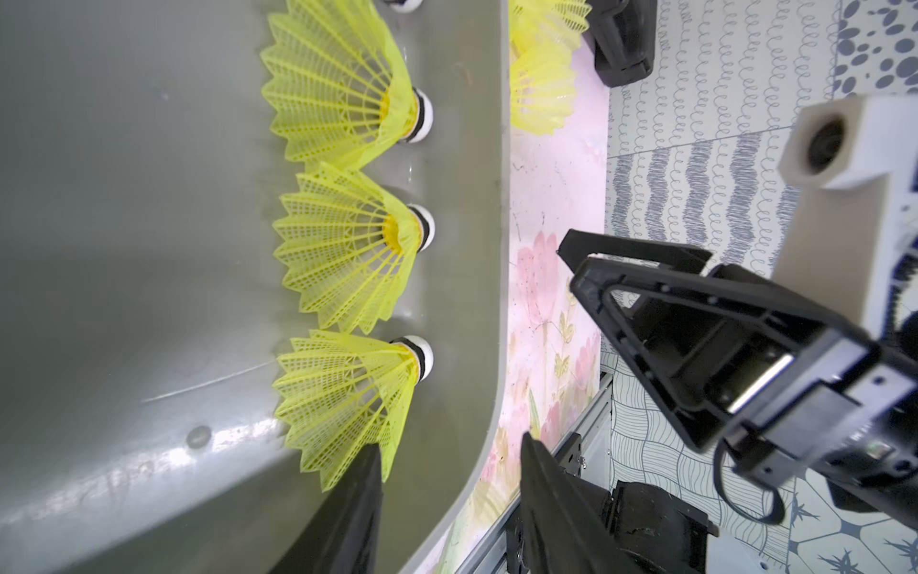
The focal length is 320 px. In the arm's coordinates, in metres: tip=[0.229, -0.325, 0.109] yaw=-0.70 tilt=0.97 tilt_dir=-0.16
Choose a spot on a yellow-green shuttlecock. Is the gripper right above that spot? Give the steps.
Yellow-green shuttlecock: at (345, 387)
Going straight down, the gripper lands at: (304, 392)
Error right in the picture ≈ 0.020 m
Error up in the picture ≈ -0.003 m
Picture right, in the arm's axes = (cos(yaw), sin(yaw)) = (cos(-0.70), sin(-0.70)) = (0.765, -0.644)
Picture up, in the arm's axes = (-sin(yaw), cos(yaw)) = (0.644, 0.765)
Move = error right · picture right + error up · picture up = 0.020 · (0.765, -0.644) + (-0.003) · (0.644, 0.765) = (0.013, -0.015) m
Target = tip + move = (0.229, -0.325) + (0.013, -0.015) = (0.242, -0.340) m
Length of the move = √(0.013² + (-0.015)²) = 0.01985 m
Lined up (within 0.02 m)? 0.01985 < 0.02, so yes
